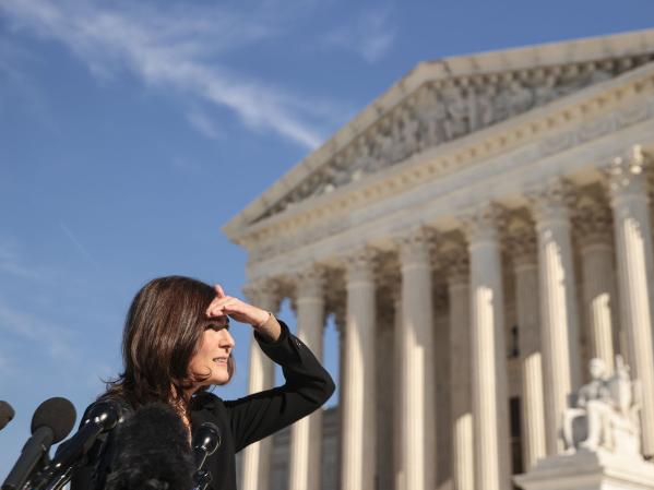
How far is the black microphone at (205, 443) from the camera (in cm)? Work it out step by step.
Opposite edges: (218, 428), (195, 465)
Physical span parallel to the image plane ≈ 13.5 cm
Apparent span = √((218 - 195)² + (465 - 428)²) = 44 px
Focal length ≈ 940 px
Depth = focal length · physical span / apparent span = 940 · 13.5 / 44 = 288.4 cm
